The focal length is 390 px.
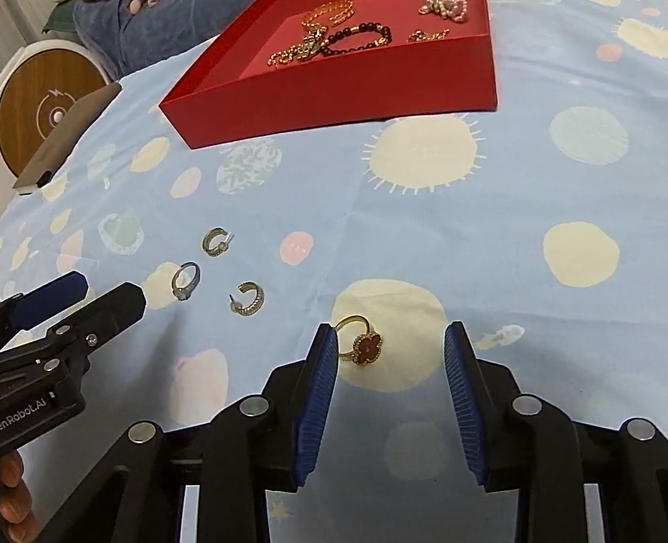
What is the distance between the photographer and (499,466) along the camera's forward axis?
0.065m

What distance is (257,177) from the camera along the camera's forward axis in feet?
0.788

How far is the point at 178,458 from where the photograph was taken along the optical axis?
0.074 m

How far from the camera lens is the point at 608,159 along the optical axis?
155 mm

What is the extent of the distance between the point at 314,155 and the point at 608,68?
206mm

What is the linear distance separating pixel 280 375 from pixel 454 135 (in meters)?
0.164

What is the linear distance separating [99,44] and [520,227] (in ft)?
4.584

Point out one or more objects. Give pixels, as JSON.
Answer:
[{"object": "gold ring", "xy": [361, 341]}]

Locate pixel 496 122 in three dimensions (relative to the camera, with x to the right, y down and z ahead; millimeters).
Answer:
(91, -84, 193)

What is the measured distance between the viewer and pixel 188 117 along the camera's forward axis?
0.850ft

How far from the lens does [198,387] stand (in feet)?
0.578

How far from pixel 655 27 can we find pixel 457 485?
358 mm

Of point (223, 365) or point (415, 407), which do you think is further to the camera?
point (223, 365)

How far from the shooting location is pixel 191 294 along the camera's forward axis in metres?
0.209

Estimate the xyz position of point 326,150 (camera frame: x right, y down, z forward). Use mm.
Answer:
(-5, -74, 229)

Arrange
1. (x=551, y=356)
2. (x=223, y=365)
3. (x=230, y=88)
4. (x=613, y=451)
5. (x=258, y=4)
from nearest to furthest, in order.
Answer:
(x=613, y=451), (x=551, y=356), (x=223, y=365), (x=230, y=88), (x=258, y=4)

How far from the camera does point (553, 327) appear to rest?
131 mm

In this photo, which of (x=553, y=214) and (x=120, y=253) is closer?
(x=553, y=214)
